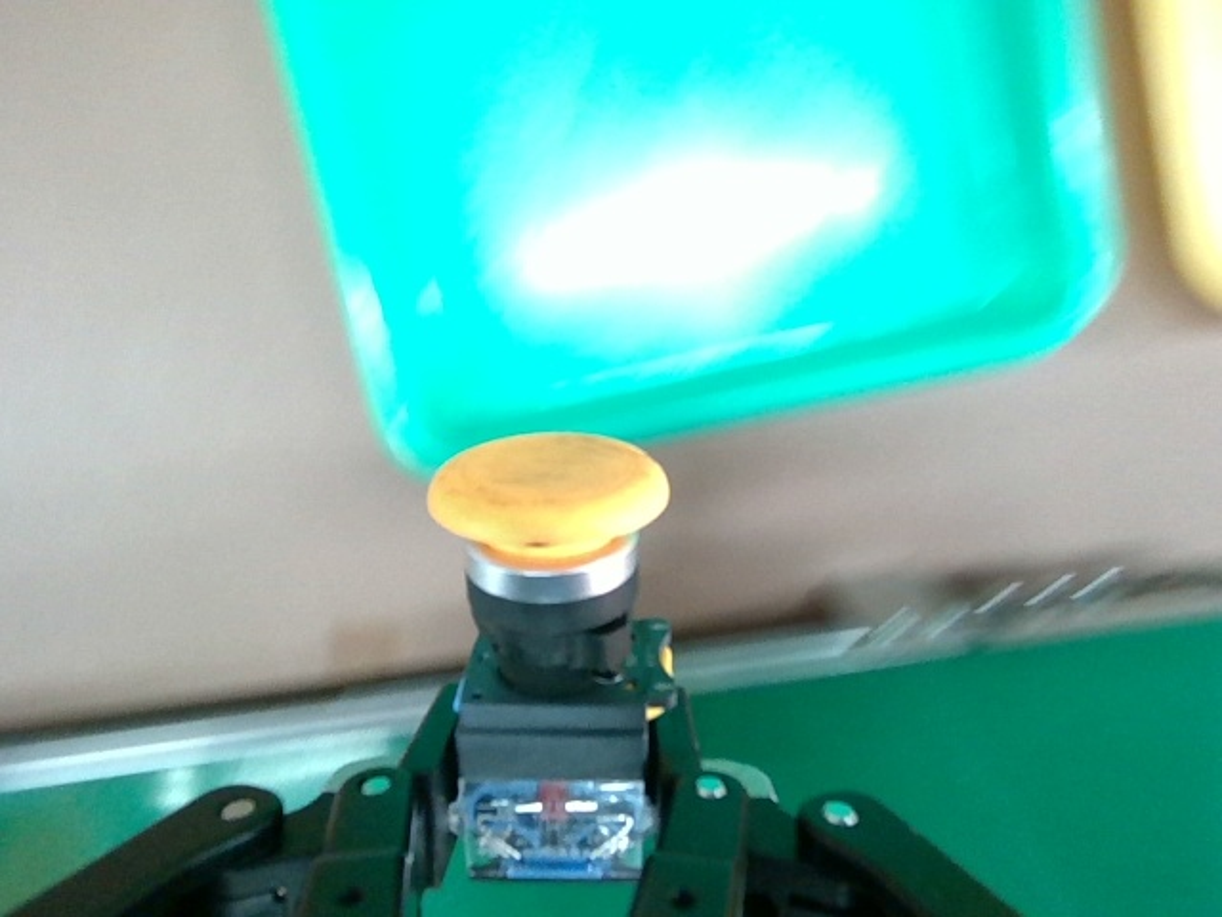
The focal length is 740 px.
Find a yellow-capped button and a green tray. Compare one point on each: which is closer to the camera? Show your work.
Yellow-capped button: at (545, 501), depth ≈ 12.3 cm
Green tray: at (625, 218), depth ≈ 26.9 cm
Comparison: 12.3 < 26.9
Closer to the camera: yellow-capped button
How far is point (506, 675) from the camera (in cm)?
13.1
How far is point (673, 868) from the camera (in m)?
0.092
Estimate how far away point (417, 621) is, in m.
0.301
